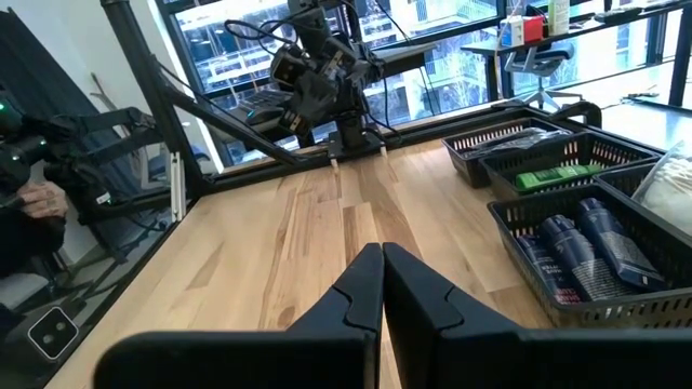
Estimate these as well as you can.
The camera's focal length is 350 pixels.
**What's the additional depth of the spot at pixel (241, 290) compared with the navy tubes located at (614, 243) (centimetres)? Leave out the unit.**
13.9

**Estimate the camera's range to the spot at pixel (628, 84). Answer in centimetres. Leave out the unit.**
326.1

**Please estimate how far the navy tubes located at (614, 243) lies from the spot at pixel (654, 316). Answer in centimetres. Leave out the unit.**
6.7

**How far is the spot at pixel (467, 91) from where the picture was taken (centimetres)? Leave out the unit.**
359.0

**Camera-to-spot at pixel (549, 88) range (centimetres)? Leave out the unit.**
349.2

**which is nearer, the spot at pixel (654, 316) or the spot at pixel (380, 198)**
spot at pixel (654, 316)

